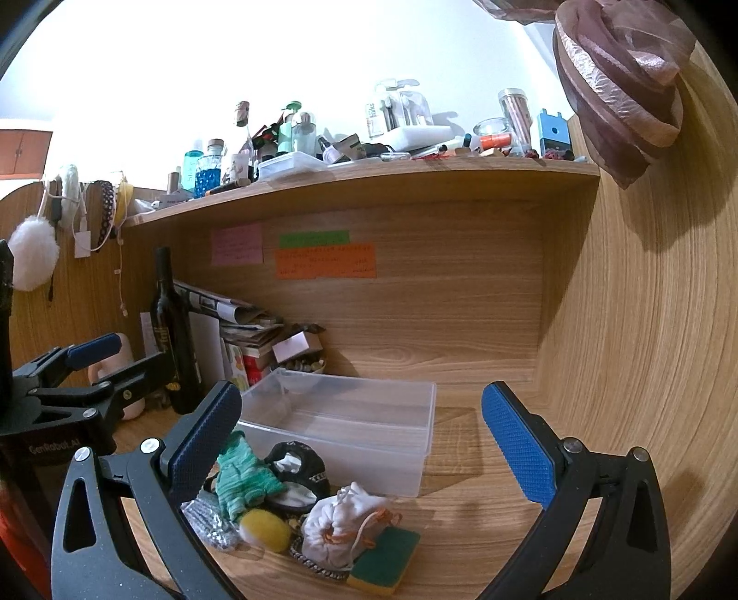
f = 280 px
Work out how far the white drawstring bag at (344,524) is from the camera's viewpoint. In inches, please. Round it. -> 7 inches
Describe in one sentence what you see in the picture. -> I see a wood-grain desk nook with a clear container, a pile of small items in front of it, a cluttered shelf above, and black gripper fingers with blue pads in the foreground.
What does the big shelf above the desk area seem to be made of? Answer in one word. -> Wood
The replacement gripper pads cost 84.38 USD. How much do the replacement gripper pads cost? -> 84.38 USD
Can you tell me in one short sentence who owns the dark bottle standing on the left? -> I can't tell who owns the bottle from this photo.
